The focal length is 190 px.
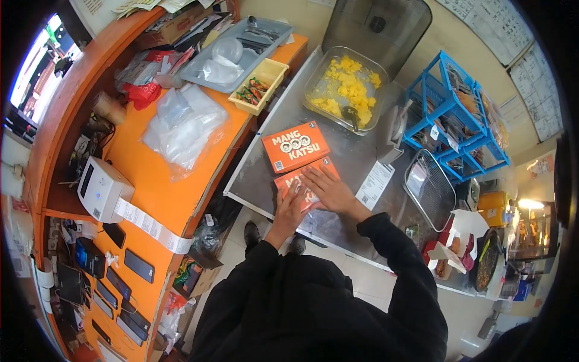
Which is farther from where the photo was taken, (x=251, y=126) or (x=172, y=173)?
(x=251, y=126)

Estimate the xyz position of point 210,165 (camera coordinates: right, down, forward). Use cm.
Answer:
(-23.8, -4.5, 56.3)

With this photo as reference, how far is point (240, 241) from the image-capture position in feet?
3.929

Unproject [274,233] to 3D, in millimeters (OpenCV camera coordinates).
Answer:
(-28, 139, 467)

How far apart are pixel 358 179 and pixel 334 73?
0.427m

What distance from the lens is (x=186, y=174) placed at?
1.792ft

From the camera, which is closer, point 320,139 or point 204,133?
point 320,139

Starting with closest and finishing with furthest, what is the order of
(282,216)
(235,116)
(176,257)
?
(282,216) → (176,257) → (235,116)

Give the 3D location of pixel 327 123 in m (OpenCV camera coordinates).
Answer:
(0.143, -0.193, 0.610)

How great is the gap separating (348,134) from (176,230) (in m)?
0.664

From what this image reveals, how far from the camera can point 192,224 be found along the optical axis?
553 millimetres

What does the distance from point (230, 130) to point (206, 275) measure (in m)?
0.764

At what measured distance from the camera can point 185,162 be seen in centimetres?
55.9

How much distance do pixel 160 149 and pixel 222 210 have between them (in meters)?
0.654

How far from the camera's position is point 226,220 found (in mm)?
1137

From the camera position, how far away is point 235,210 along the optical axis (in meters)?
1.226

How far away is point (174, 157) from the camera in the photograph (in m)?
0.558

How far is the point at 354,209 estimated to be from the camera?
0.457 m

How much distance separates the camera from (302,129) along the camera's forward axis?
534 mm

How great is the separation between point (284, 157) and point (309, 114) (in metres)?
0.206

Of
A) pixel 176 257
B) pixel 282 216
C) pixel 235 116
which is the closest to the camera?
pixel 282 216

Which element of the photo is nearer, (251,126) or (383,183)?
(383,183)

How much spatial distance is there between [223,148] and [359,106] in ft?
1.669
